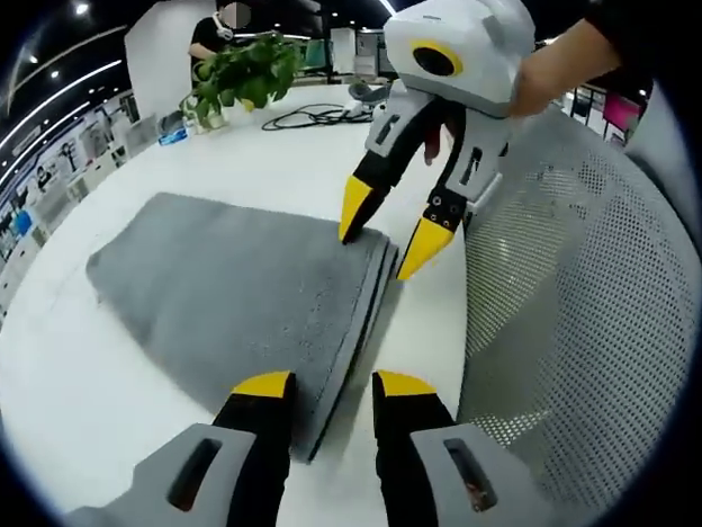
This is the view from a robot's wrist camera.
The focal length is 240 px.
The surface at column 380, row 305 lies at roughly 17.7 cm from the camera.
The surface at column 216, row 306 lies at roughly 15.3 cm from the camera.
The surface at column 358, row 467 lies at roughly 10.0 cm from the camera.
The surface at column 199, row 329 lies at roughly 14.0 cm from the camera.
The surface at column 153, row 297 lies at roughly 15.7 cm from the camera.
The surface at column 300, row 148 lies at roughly 40.0 cm from the camera.
